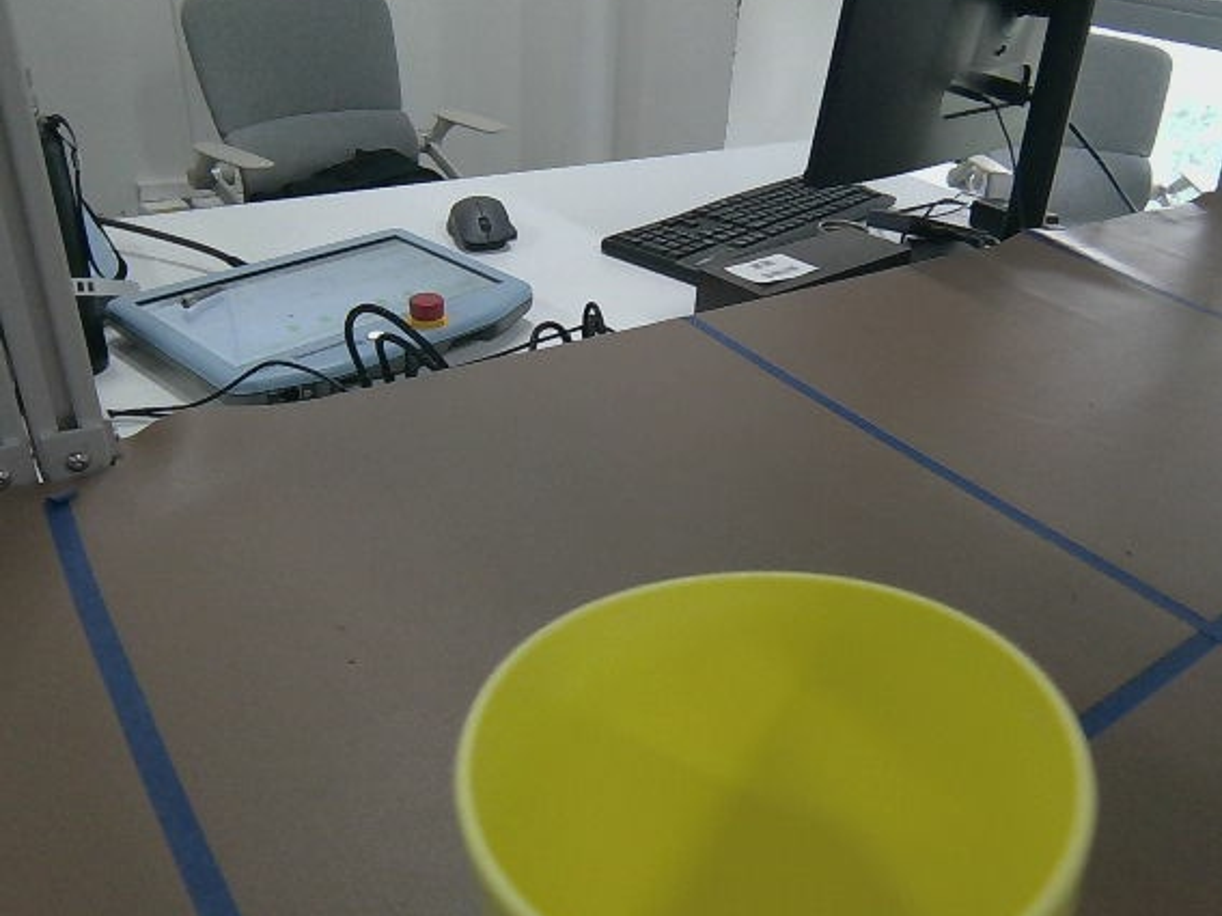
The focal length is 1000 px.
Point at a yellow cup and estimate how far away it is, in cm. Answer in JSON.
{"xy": [736, 768], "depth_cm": 15.8}
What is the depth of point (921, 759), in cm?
15.0
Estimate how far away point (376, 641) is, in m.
0.404
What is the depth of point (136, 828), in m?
0.320
